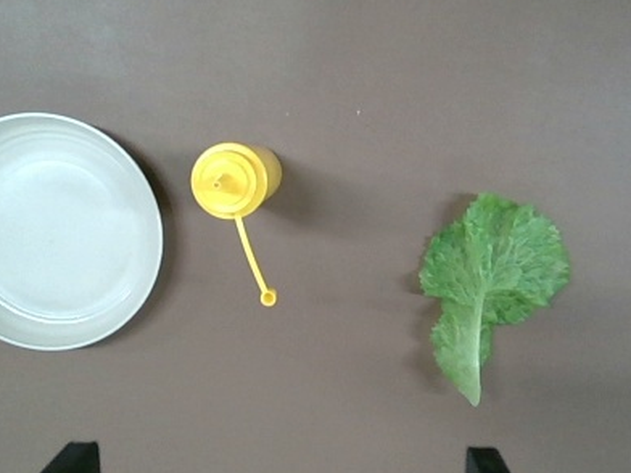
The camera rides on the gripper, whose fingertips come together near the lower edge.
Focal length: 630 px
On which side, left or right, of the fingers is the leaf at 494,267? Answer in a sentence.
To grasp the leaf at 494,267, the jaws have to slide right.
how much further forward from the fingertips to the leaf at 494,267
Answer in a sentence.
Along the gripper's pointing direction, the leaf at 494,267 lies ahead of the fingertips by 0.355 metres.
